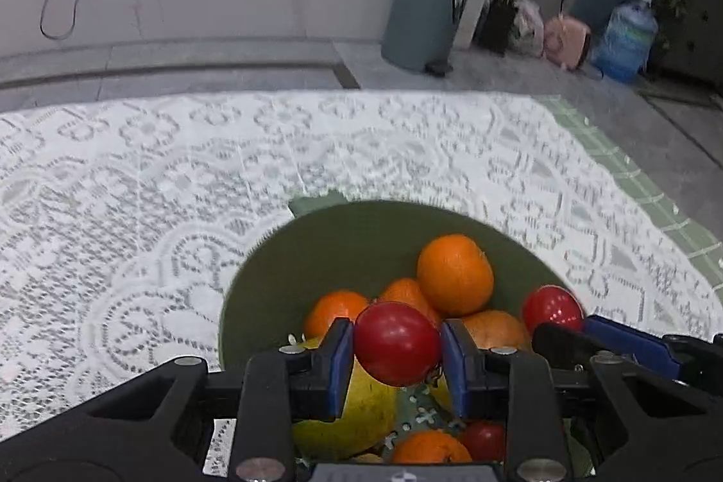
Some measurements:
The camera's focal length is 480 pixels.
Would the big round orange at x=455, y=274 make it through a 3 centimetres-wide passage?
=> no
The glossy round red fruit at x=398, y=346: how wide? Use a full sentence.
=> Width-wise, the glossy round red fruit at x=398, y=346 comes in at 2.9 centimetres.
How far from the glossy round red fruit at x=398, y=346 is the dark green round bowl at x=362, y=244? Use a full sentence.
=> The direct distance between the dark green round bowl at x=362, y=244 and the glossy round red fruit at x=398, y=346 works out to 14.9 centimetres.
